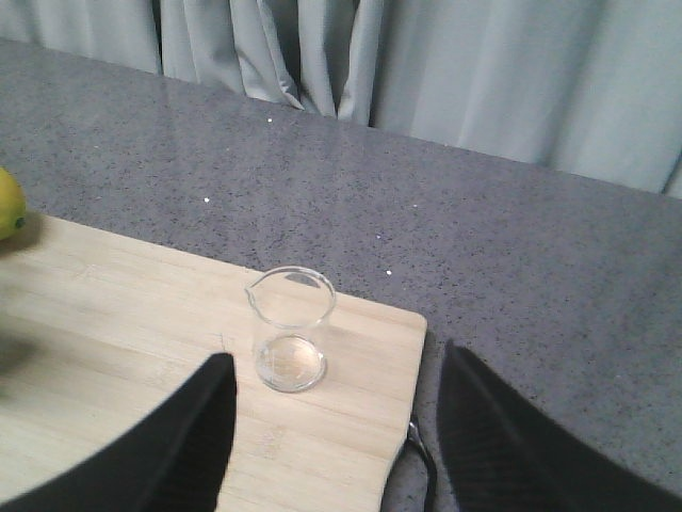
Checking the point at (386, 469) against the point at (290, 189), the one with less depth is the point at (386, 469).
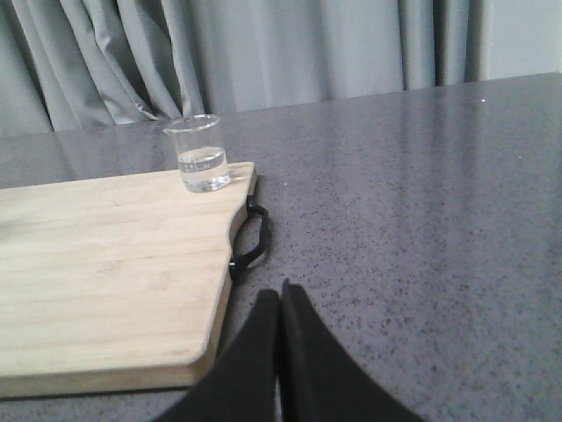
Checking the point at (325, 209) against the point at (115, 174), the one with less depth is the point at (325, 209).
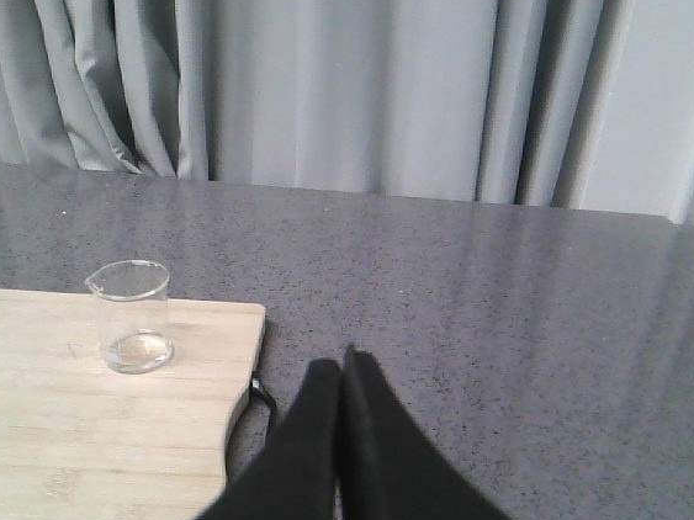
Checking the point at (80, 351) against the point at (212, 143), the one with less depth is the point at (80, 351).
